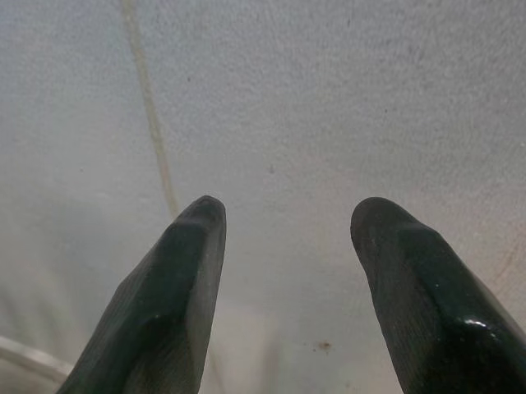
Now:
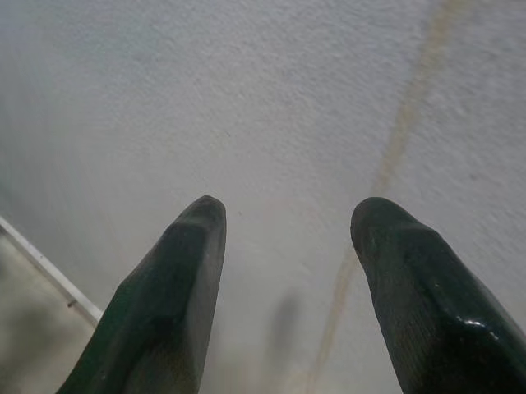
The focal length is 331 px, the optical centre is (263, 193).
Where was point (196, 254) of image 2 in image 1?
on the gripper
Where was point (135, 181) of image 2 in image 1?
out of view
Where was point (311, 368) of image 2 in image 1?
hidden
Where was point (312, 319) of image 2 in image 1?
hidden
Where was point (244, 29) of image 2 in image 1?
out of view
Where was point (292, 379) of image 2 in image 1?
hidden
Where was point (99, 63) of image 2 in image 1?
out of view
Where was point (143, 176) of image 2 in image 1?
out of view
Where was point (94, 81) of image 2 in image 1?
out of view
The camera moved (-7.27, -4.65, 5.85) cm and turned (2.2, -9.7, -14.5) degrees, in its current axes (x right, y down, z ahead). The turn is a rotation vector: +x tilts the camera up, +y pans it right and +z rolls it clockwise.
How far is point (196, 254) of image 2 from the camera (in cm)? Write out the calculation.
In image 1: it moves with the camera, so can't triangulate
Estimated depth: about 6.7 cm
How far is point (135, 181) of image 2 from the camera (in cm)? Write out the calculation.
In image 1: out of view, so can't triangulate
Estimated depth: about 23.9 cm
